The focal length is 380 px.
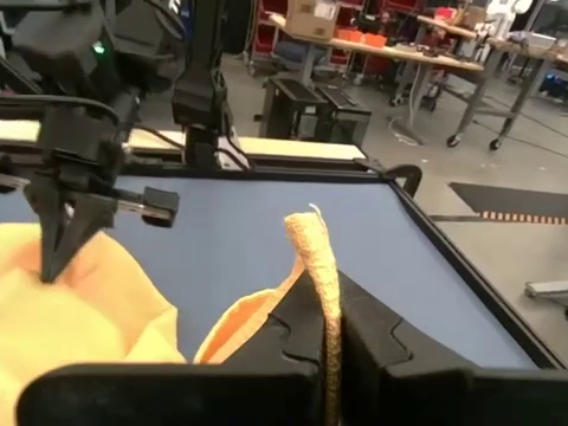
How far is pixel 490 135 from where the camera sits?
4.048 meters

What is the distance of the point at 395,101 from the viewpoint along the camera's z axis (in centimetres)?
418.3

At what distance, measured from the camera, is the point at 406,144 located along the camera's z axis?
337.7 centimetres

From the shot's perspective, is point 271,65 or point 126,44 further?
point 271,65

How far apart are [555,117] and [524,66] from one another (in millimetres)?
1190

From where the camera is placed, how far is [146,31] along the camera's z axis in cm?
39.9

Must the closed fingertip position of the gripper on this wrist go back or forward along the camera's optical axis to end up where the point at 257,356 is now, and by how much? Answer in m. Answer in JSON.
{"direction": "back", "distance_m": 0.051}

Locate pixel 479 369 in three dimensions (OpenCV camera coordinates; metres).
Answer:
(0.018, 0.015, 0.035)

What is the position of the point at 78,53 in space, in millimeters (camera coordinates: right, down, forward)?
(-162, -126, 301)

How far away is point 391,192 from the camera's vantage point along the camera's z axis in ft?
2.446

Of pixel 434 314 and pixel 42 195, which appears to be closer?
pixel 42 195

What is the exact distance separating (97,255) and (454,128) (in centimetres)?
430.8

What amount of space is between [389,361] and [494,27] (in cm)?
389.3

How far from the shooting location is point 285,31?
2.692 metres

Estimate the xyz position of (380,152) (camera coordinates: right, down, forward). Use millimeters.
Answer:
(791, -498, 3131)

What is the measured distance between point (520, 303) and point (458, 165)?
1631 mm

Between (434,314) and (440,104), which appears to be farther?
(440,104)

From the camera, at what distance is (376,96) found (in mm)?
4456

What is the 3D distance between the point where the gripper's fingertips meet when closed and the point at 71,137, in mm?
275

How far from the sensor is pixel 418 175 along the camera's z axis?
789 millimetres

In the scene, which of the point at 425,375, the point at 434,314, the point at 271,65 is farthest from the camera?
the point at 271,65

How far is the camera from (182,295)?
43.7cm

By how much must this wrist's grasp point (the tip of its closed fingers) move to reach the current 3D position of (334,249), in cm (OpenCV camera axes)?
(6.3, 3.4, 45.5)

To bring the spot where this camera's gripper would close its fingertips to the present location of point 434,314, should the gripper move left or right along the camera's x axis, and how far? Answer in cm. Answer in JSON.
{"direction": "right", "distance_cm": 18.6}

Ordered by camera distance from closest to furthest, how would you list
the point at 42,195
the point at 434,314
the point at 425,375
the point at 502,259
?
the point at 425,375 < the point at 42,195 < the point at 434,314 < the point at 502,259

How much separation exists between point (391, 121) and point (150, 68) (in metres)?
3.721

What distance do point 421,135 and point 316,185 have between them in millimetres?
3285
